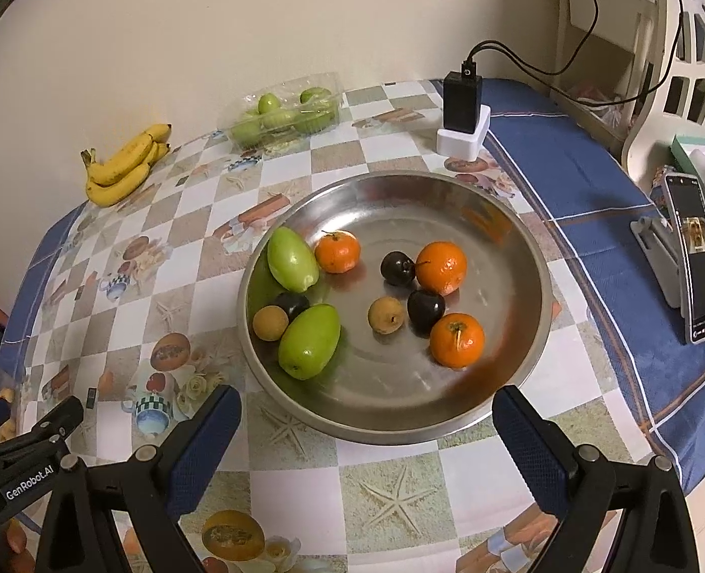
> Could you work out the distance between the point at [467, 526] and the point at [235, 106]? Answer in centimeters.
59.6
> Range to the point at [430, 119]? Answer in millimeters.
385
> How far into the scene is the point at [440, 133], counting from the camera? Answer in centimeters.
31.4
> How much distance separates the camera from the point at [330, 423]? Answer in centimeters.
16.7
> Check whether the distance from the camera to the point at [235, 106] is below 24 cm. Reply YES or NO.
NO
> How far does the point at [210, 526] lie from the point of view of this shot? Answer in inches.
6.2
